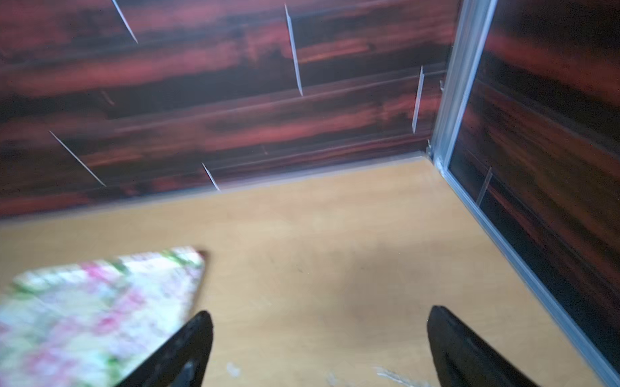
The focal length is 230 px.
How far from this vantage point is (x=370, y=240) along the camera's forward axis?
337mm

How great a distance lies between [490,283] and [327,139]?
332 mm

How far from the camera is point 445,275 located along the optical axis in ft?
0.932

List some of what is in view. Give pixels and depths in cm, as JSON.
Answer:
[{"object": "flowered tray", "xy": [88, 306], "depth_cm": 33.0}]

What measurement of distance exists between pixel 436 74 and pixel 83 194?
2.485 feet

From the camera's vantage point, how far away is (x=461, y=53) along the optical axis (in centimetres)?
36.3

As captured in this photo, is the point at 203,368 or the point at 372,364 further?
the point at 372,364

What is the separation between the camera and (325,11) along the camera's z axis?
0.326 metres

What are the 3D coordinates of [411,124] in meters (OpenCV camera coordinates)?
(0.203, -0.128, 0.441)

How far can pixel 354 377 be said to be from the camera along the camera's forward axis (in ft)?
0.750

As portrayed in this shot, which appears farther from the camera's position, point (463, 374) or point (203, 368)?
point (203, 368)

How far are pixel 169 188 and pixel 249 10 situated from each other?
0.377 m

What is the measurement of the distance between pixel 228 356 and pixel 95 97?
1.431ft

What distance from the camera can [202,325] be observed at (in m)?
0.092

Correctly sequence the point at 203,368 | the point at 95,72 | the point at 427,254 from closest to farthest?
the point at 203,368
the point at 427,254
the point at 95,72

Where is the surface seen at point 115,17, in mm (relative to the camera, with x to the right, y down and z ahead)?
(-271, -229, 322)

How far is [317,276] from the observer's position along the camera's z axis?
311 millimetres

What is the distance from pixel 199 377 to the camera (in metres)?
0.091
